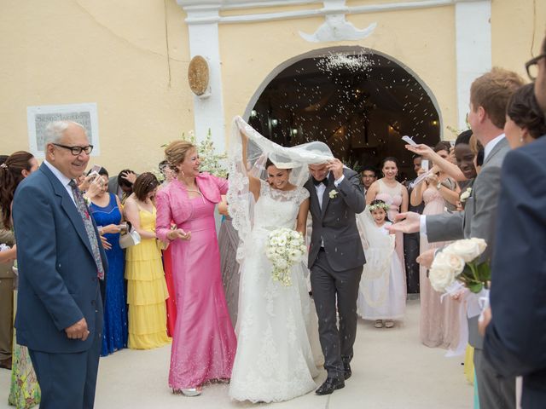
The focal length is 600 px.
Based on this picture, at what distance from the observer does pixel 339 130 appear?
1938 cm

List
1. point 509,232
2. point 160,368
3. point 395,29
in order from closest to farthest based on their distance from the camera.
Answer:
point 509,232 → point 160,368 → point 395,29

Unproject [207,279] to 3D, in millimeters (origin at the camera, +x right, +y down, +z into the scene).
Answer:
(-617, 714, 5676)

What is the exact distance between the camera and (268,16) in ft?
30.5

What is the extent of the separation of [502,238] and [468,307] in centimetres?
151

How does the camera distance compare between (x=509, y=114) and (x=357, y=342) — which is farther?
(x=357, y=342)

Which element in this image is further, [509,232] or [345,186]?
[345,186]

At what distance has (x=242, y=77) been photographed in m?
9.47

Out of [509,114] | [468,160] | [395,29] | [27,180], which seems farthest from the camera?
[395,29]

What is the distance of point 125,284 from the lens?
293 inches

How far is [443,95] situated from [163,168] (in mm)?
4330

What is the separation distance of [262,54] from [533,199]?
835 centimetres

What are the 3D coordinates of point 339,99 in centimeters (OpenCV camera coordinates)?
(190, -299, 1705)

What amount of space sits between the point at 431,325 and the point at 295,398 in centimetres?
225

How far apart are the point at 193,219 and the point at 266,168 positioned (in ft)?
2.77

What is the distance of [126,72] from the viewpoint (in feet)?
31.7

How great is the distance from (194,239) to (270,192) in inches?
33.3

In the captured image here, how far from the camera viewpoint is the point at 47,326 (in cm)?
353

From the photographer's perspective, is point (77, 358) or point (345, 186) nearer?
point (77, 358)

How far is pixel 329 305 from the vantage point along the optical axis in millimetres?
5324

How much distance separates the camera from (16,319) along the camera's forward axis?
3.65 metres

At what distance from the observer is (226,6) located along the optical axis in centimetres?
935

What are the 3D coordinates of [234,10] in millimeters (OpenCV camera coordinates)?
(-609, -3043, 9414)
